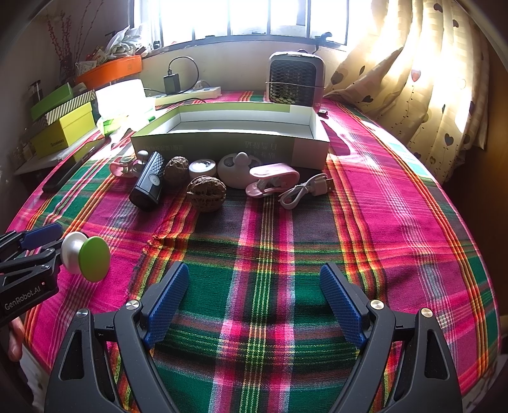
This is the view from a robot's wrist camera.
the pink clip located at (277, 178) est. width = 2.5cm
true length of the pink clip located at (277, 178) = 4.4cm
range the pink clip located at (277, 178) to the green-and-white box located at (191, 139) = 10.9cm
